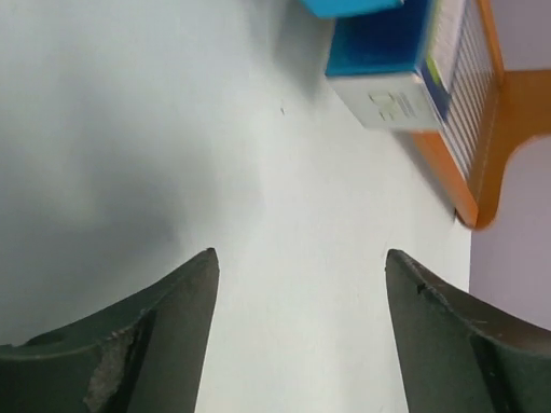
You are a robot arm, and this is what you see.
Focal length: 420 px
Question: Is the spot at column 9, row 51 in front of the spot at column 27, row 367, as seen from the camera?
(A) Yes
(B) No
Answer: B

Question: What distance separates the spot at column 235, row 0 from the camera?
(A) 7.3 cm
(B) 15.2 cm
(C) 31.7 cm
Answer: B

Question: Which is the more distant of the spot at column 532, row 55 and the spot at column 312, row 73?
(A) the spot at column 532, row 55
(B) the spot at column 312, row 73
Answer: A

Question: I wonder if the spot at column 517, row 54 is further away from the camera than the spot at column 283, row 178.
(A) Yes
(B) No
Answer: A

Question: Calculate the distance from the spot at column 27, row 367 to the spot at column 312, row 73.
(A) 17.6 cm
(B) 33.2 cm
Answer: A

